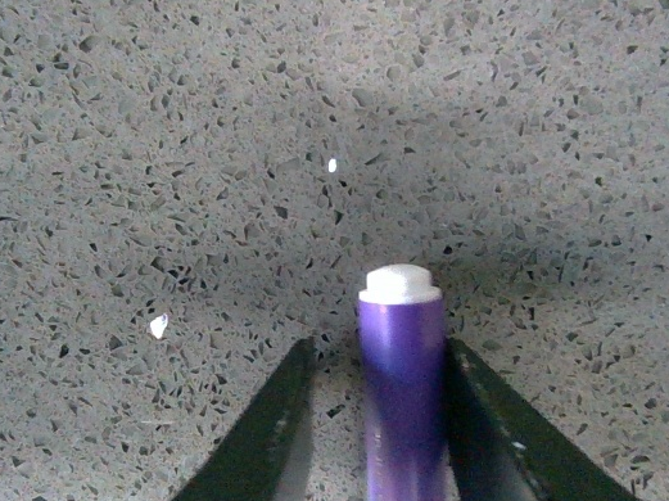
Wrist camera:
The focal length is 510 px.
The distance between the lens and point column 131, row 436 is 10.9 centimetres.
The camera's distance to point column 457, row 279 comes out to 10.6 centimetres.
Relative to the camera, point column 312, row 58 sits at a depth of 10.3 centimetres.
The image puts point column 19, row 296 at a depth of 10.7 centimetres.
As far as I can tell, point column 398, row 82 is 10.3 centimetres from the camera.
